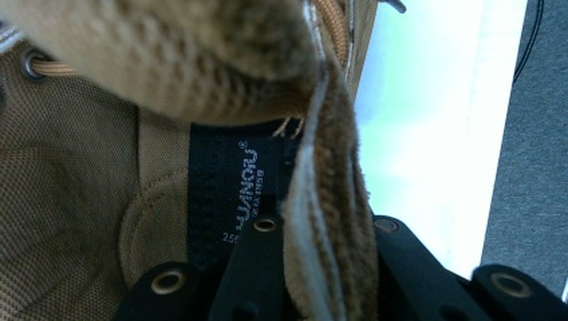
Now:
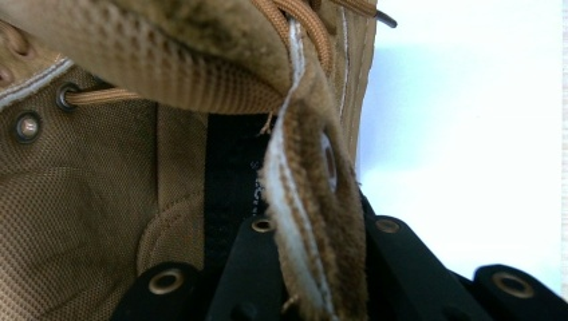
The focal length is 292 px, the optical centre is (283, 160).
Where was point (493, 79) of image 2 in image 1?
out of view
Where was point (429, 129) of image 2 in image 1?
out of view
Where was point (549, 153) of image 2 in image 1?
[463, 13]
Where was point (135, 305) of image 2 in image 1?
on the gripper
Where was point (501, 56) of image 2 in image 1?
out of view
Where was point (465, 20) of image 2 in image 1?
out of view
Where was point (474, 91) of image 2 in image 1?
out of view
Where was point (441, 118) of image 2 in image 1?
out of view
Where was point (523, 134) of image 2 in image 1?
out of view
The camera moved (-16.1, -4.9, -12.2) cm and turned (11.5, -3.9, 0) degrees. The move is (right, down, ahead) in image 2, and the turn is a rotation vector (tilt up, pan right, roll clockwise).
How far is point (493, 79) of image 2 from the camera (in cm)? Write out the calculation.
Match in image 1: out of view, so can't triangulate
Depth by eye ≈ 32.4 cm
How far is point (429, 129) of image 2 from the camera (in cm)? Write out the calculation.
Match in image 1: out of view, so can't triangulate
Depth by eye ≈ 34.1 cm
